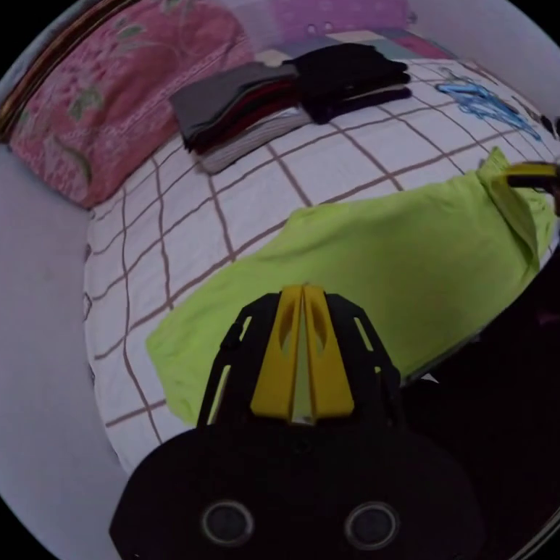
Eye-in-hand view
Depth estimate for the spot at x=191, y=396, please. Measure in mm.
About 314mm from the camera.

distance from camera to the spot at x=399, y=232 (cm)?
Roughly 31cm from the viewpoint.

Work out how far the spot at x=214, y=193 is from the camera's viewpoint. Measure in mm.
The spot at x=214, y=193 sits about 480mm away.

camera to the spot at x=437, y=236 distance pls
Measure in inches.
Maybe 11in.

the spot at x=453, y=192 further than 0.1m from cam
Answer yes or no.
yes

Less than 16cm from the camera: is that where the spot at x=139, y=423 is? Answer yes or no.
no

